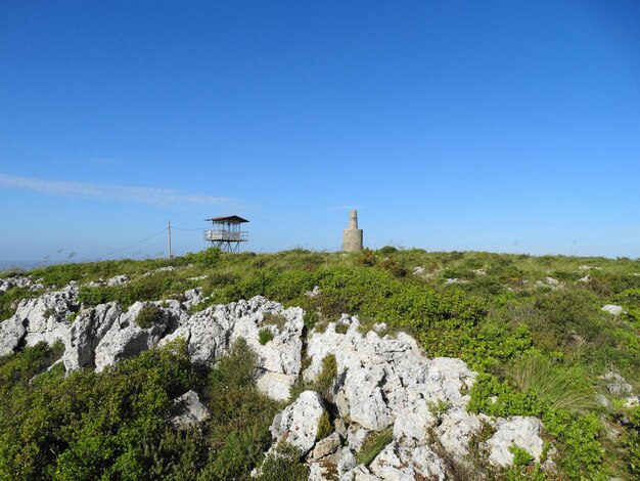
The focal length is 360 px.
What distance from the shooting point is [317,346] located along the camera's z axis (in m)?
9.86

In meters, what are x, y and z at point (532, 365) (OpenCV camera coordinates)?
(4.37, 2.58, 7.48)

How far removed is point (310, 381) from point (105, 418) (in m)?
4.53

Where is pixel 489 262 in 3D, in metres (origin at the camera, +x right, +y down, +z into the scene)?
(9.12, 1.18, 19.55)

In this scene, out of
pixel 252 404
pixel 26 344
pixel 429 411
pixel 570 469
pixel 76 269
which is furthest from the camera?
pixel 76 269

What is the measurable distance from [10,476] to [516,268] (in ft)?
62.7

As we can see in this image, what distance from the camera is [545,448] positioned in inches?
229

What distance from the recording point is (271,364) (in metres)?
9.78

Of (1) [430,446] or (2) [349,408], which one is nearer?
(1) [430,446]

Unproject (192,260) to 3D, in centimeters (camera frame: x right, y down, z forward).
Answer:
(-724, 113, 2062)

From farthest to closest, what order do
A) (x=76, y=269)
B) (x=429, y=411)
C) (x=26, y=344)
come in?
(x=76, y=269)
(x=26, y=344)
(x=429, y=411)

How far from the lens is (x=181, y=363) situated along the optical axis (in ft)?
31.1

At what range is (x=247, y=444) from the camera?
7441 millimetres

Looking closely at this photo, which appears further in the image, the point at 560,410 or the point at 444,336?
the point at 444,336

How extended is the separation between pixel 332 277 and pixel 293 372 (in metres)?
4.07

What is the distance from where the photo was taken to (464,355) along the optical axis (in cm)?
812

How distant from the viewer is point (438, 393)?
291 inches

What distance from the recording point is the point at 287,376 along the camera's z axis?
31.4 feet

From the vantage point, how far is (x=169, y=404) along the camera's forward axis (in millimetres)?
8188

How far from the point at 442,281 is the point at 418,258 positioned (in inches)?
225

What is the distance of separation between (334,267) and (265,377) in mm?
5569

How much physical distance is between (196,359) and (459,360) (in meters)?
6.92

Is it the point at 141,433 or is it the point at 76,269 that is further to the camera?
the point at 76,269
